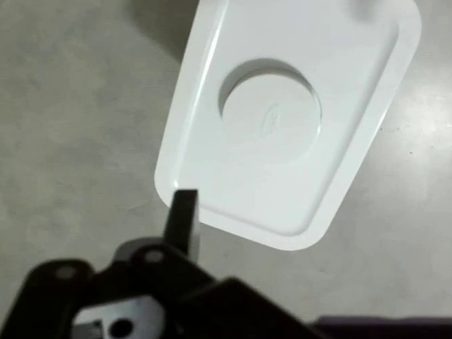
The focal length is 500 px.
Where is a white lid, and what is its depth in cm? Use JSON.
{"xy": [302, 45], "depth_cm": 24.3}
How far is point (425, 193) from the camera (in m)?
0.449
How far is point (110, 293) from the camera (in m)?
0.111
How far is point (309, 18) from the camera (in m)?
0.238
